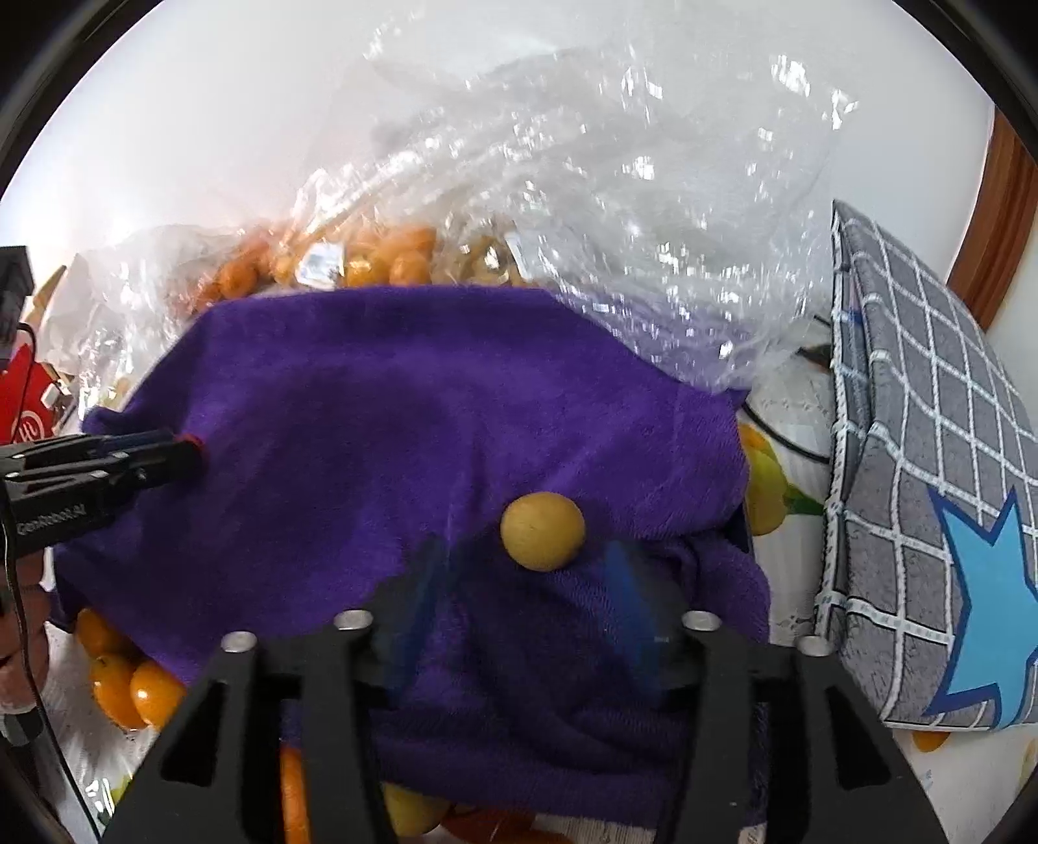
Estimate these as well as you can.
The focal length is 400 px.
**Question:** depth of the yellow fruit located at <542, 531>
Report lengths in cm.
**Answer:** ~12.1 cm

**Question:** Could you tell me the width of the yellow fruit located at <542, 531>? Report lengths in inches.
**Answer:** ~1.1 in

